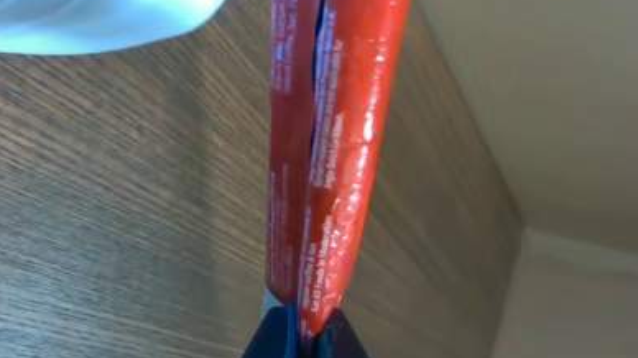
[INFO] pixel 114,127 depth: 17 centimeters
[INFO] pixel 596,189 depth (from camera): 51 centimeters
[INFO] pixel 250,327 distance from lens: 25 centimeters
